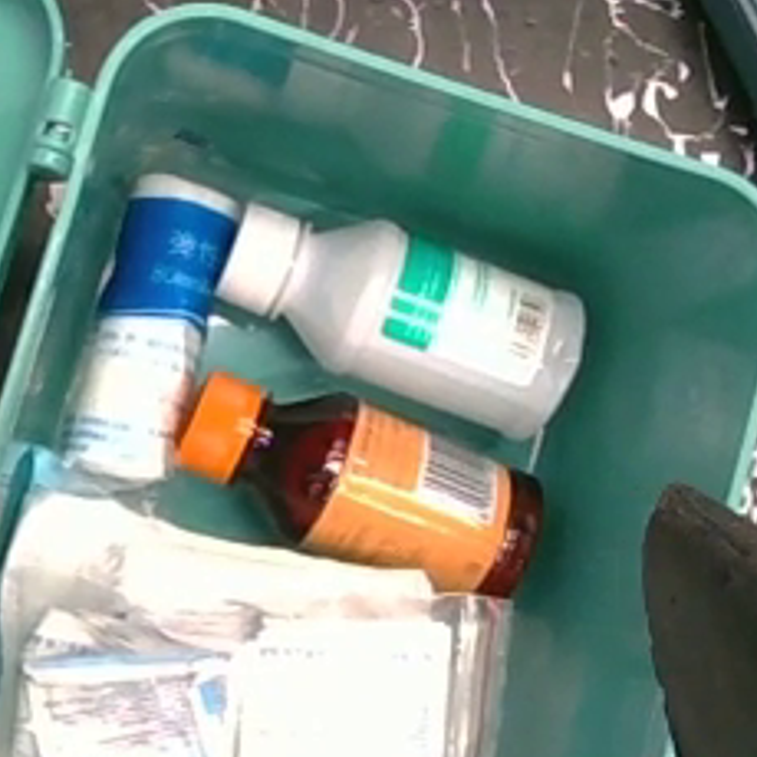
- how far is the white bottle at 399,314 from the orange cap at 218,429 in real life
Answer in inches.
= 2.3
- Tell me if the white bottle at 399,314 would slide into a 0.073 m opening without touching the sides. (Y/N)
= Y
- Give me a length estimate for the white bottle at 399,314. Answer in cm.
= 9.8
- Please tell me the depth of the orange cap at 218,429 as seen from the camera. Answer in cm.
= 34.7
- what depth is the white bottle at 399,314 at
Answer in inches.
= 13.7
